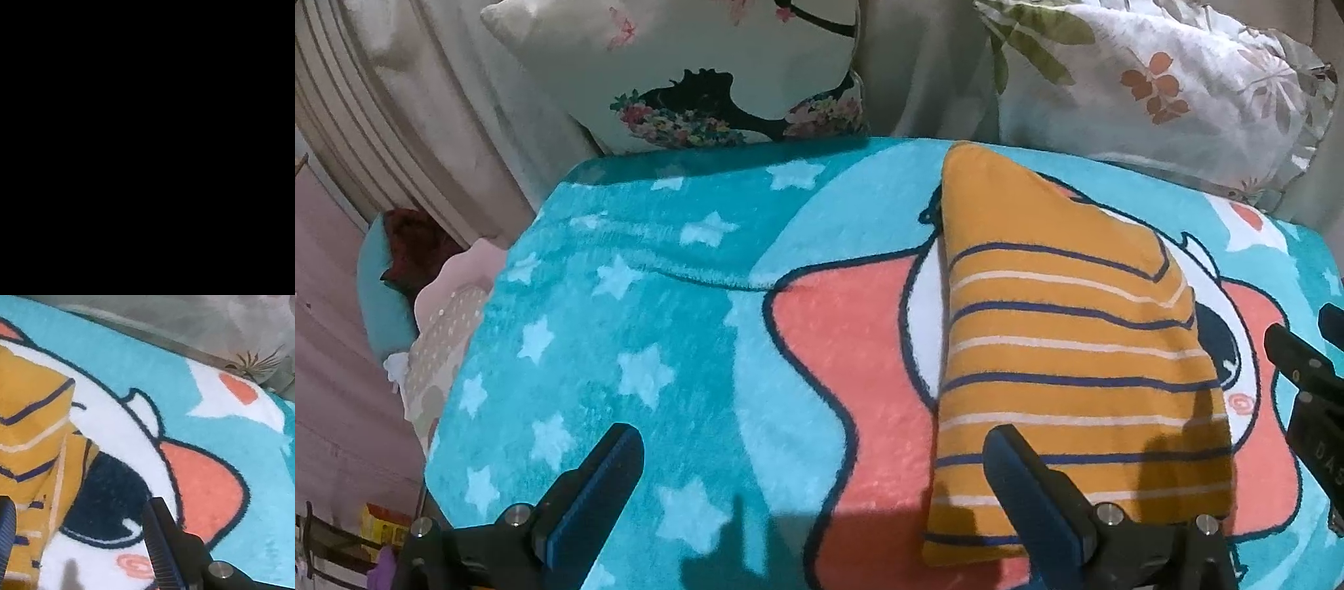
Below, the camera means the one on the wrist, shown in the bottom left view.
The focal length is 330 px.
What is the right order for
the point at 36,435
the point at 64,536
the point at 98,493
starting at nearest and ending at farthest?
the point at 36,435
the point at 64,536
the point at 98,493

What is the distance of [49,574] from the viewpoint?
0.230 metres

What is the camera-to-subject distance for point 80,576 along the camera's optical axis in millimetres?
240

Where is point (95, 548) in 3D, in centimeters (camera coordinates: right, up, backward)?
(-3.9, -8.5, -25.6)

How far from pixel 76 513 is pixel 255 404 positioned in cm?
27.9

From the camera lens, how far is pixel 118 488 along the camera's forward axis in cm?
29.0

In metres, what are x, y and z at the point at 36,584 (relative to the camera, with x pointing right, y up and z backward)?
(-0.062, -0.085, -0.177)

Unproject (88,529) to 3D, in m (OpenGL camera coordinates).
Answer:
(-0.046, -0.071, -0.261)

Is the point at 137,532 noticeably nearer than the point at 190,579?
No

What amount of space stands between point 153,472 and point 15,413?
0.144m

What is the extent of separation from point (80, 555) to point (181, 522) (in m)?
0.101

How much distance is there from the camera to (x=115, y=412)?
1.076 ft

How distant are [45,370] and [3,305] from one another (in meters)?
0.126

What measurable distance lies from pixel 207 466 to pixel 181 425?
5.1cm

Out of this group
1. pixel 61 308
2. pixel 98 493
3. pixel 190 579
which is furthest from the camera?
pixel 61 308

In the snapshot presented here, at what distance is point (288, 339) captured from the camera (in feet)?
1.255

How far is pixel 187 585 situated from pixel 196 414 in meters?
0.311

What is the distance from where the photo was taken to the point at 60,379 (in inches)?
11.01

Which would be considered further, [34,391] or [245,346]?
[245,346]

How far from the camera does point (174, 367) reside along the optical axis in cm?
39.4

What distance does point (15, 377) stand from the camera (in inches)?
9.46

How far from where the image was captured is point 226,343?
1.271 feet

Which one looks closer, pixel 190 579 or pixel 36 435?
pixel 190 579
